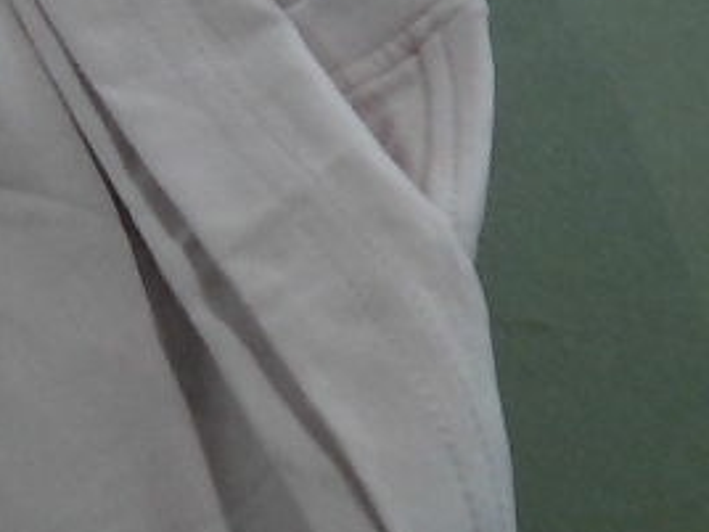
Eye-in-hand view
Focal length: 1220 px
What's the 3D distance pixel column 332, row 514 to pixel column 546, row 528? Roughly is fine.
~2in

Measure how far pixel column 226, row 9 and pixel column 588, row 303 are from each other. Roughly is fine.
~3in

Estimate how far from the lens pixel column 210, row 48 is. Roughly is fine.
~7in

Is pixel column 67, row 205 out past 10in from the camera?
No

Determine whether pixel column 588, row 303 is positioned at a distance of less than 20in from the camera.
Yes

